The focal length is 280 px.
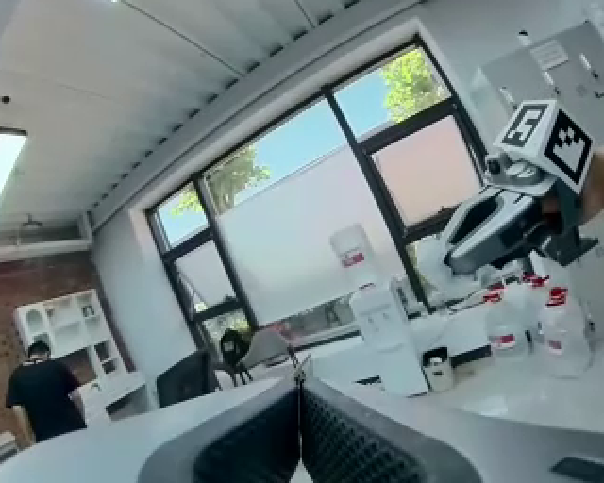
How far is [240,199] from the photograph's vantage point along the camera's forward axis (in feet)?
11.568

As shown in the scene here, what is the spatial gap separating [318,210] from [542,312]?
7.700 feet

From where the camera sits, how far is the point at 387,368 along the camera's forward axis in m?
2.329

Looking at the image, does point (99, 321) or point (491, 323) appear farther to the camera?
point (99, 321)

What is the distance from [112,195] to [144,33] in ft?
8.827

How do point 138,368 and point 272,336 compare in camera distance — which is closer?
point 272,336

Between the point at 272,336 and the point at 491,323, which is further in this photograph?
the point at 272,336

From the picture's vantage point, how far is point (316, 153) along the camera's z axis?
3138 millimetres

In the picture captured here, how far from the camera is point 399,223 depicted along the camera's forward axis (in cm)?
293.1

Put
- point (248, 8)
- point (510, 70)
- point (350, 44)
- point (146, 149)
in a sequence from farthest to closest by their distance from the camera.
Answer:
point (146, 149) > point (350, 44) > point (248, 8) > point (510, 70)

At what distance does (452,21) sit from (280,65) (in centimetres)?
179.2

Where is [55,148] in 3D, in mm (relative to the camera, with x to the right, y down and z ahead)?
(-2488, -947, 2270)

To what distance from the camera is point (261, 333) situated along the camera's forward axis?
3166 millimetres

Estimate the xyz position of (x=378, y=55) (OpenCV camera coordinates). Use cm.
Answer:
(83.9, -203.3, 274.1)

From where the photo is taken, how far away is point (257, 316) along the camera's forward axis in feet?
11.978

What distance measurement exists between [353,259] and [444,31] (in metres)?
2.384

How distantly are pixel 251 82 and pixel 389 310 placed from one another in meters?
2.696

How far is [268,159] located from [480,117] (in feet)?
7.596

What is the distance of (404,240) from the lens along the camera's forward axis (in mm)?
2914

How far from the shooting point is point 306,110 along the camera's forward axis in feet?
10.202

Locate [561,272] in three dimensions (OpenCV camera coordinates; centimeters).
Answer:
(195.3, 23.7, 171.5)

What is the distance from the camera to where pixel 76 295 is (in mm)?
3790

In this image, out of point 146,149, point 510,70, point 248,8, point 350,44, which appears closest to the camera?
point 510,70
